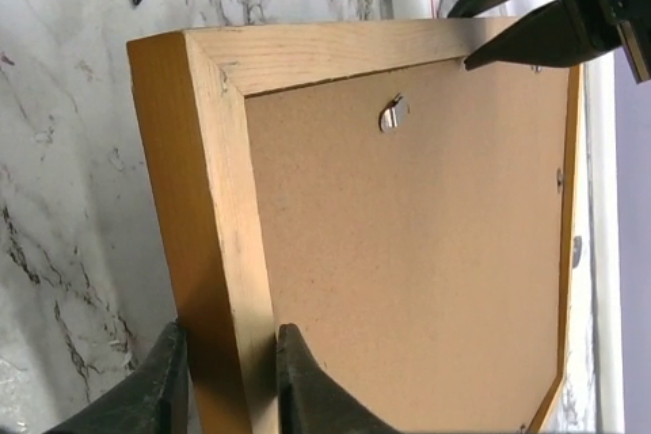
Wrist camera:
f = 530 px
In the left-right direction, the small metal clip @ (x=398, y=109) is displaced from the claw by 2.3 in to the right.
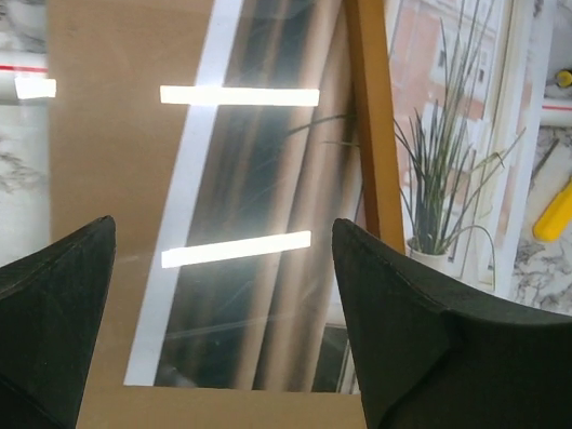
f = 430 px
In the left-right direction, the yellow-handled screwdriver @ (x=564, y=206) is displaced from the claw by 12.0 in to the right.
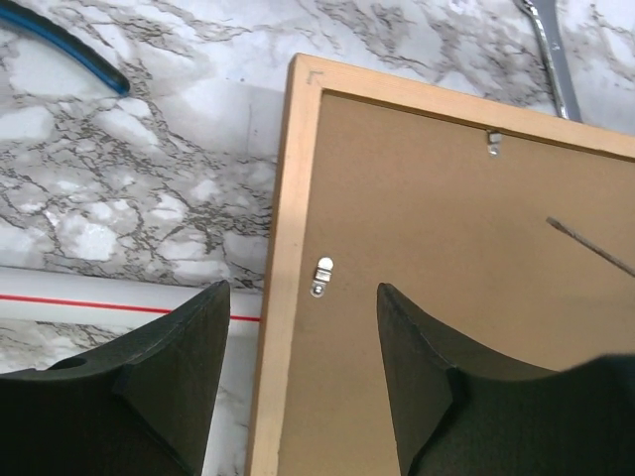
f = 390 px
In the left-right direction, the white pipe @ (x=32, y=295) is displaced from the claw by 5.3 in to the left.
